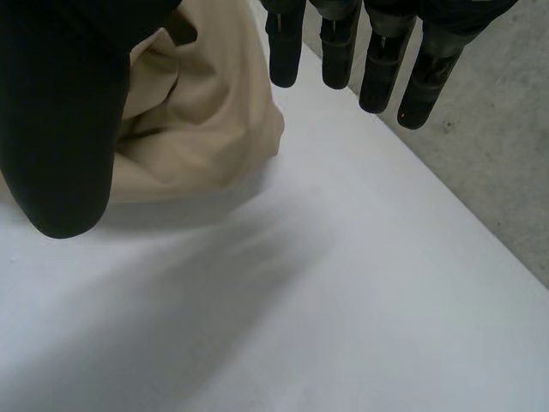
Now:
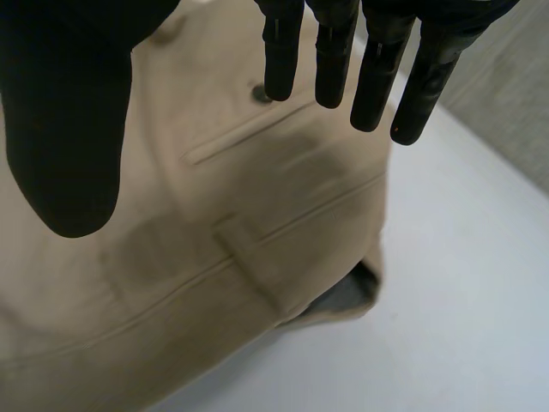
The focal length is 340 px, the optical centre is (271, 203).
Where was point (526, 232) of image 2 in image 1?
[387, 193]
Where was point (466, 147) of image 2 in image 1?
[352, 116]
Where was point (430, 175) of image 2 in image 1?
[298, 141]
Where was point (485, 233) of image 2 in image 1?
[341, 194]
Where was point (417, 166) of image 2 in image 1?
[287, 132]
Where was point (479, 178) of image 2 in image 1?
[355, 144]
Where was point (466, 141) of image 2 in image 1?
[355, 110]
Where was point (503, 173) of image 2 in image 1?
[384, 141]
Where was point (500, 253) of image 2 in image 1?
[350, 212]
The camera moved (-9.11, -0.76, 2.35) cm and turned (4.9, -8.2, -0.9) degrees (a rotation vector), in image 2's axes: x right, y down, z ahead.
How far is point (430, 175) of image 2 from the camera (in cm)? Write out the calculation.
Match in image 1: (298, 141)
Lens distortion: small
With the camera's turn undone = (298, 141) rotated by (-4.9, 8.2, 0.9) degrees = (348, 170)
Parallax in x = 348 - 430 = -82 px
Pixels from centre = 348 - 271 = 77 px
Depth = (focal length * move right - pixels from centre * move ahead) / parallax = (340 * (-9.11) - 77 * 2.35) / (-82) = (-3097.4 - 180.95) / (-82) = -3278.35 / (-82) = 40.0 cm
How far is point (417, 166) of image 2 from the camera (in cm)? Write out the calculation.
Match in image 1: (287, 132)
Lens distortion: small
With the camera's turn undone = (287, 132) rotated by (-4.9, 8.2, 0.9) degrees = (337, 162)
Parallax in x = 337 - 417 = -80 px
Pixels from centre = 337 - 271 = 66 px
Depth = (focal length * move right - pixels from centre * move ahead) / parallax = (340 * (-9.11) - 66 * 2.35) / (-80) = (-3097.4 - 155.1) / (-80) = -3252.5 / (-80) = 40.7 cm
